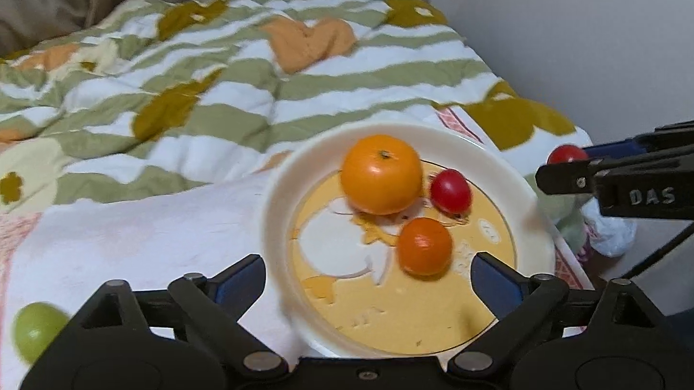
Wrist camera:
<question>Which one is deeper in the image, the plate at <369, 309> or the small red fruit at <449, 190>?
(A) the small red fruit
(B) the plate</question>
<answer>(A)</answer>
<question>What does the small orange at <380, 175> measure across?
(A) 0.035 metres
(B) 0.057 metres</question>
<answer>(B)</answer>
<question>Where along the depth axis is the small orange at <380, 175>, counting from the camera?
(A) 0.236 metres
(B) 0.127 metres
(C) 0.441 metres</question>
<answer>(A)</answer>
